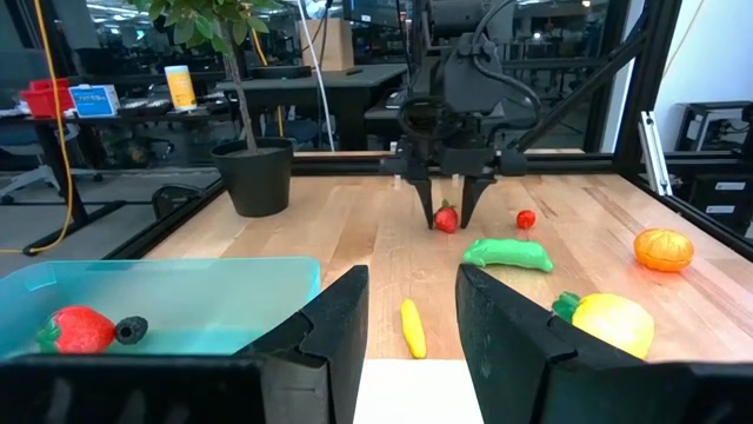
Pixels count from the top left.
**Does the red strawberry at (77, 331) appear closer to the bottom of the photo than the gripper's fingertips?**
yes

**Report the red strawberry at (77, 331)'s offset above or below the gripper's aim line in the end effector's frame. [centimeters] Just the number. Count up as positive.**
-12.8

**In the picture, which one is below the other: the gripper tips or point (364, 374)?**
point (364, 374)

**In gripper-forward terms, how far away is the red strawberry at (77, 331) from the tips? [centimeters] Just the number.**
14.6

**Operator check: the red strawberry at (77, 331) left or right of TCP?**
left

